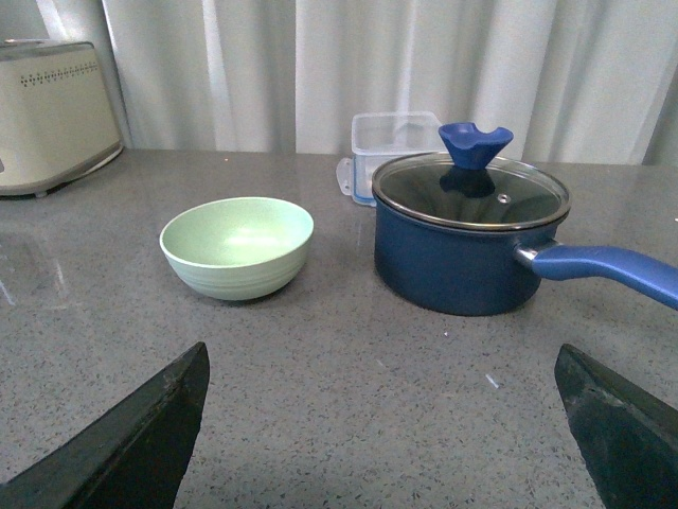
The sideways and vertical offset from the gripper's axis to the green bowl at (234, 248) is 5 in to the left and 5 in down.
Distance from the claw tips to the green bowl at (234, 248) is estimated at 14 in.
